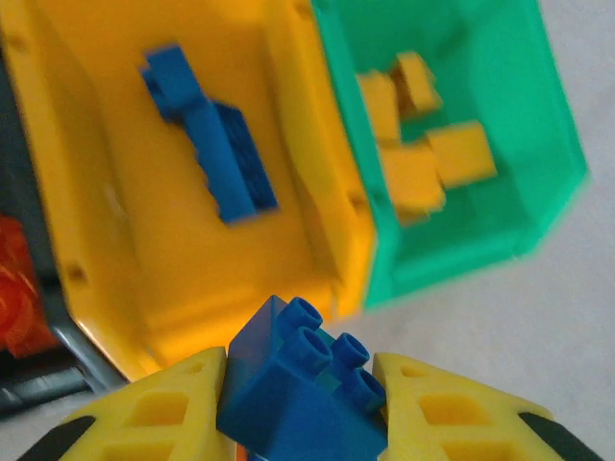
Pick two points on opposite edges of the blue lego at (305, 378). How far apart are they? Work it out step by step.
Actual span ≈ 3.0 cm
Opposite edges: (226, 378), (375, 378)
Span in pixels = 375 − 226 = 149 px
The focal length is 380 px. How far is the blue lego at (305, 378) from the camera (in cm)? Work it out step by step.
Distance from the camera = focal length × actual span ÷ span in pixels = 380 × 3.0 ÷ 149 = 7.7 cm
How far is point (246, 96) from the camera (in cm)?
23.1
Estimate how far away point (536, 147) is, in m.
0.203
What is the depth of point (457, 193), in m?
0.258
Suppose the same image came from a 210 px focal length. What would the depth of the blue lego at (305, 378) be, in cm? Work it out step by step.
Distance from the camera = focal length × actual span ÷ span in pixels = 210 × 3.0 ÷ 149 = 4.2 cm
